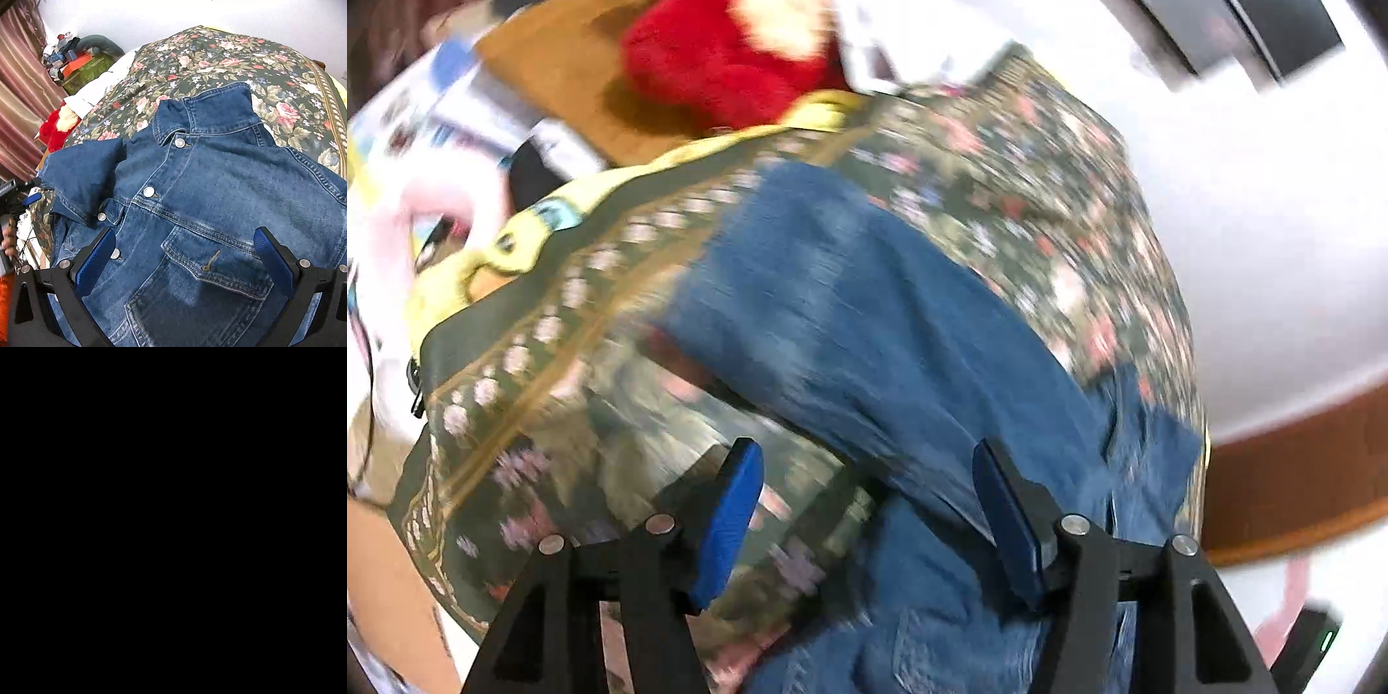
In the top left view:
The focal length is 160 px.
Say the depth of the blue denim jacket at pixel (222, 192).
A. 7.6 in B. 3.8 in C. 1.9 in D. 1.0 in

A

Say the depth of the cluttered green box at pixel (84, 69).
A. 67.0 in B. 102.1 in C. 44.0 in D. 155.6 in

C

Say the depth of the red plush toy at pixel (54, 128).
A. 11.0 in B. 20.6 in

B

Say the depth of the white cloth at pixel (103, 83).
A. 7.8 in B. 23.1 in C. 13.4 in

B

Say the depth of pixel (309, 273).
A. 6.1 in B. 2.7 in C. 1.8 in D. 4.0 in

C

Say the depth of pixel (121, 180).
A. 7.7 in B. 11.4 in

B

